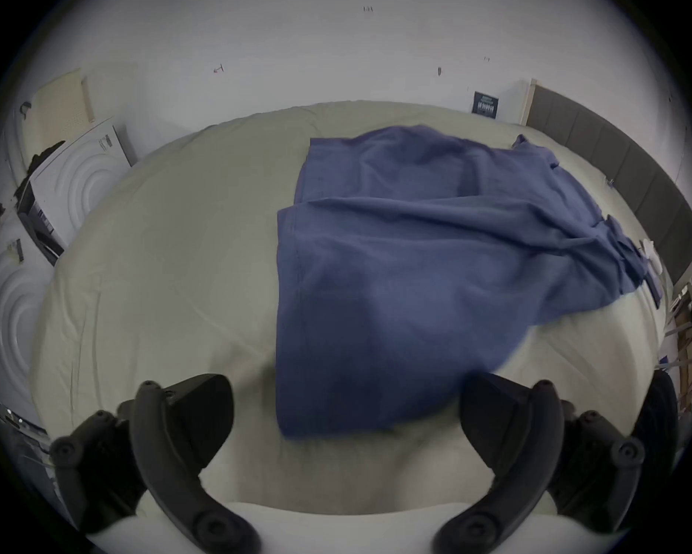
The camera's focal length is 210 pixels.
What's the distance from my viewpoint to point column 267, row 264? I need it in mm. ~157 millimeters
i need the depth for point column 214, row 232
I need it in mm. ~183 millimeters
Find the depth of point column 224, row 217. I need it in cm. ~19.6 centimeters
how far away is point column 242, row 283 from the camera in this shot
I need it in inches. ~5.8 inches
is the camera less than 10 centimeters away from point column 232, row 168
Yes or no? no
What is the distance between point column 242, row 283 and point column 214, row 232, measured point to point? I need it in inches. ~3.2 inches
